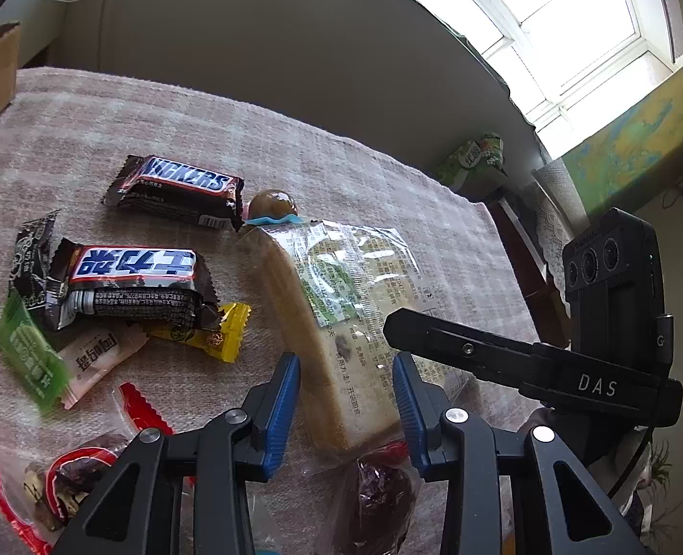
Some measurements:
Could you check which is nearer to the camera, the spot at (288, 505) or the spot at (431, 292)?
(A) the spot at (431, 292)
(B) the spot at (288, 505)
B

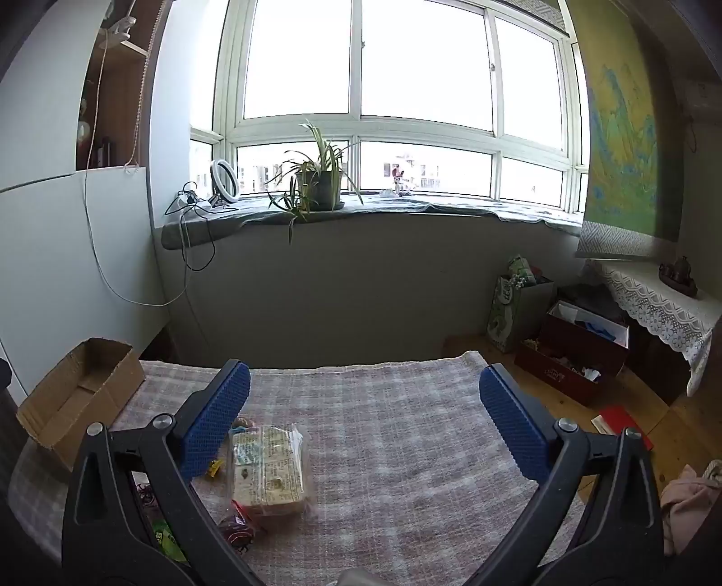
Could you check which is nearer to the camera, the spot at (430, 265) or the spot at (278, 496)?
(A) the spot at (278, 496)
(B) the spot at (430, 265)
A

